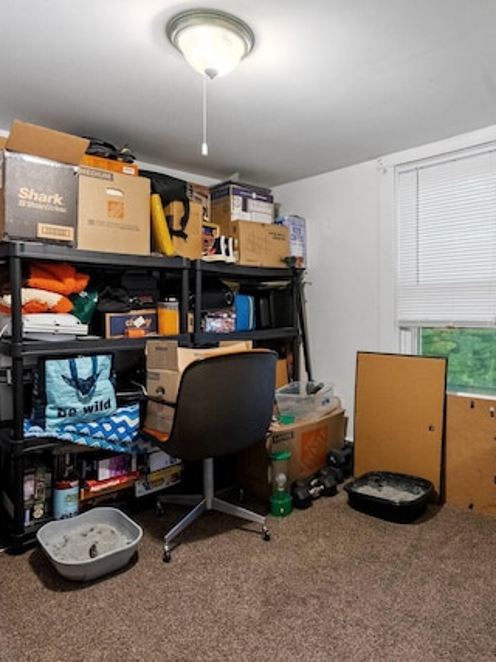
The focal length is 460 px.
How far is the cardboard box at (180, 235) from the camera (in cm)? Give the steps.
Edge pixels: (191, 200), (191, 259)
Physical size ≈ 37.4 cm
Size in the image = 259 − 200 = 59 px
Depth = focal length × physical size ÷ size in the image = 460 × 37.4 ÷ 59 = 291.6 cm
